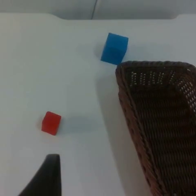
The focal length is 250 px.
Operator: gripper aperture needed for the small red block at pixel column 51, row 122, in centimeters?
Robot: 3.2 cm
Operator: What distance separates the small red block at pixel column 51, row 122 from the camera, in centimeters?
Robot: 44.8 cm
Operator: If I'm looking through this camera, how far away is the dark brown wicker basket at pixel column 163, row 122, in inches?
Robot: 20.0 in
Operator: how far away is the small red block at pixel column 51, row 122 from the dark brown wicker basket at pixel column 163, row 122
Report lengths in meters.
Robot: 0.231 m
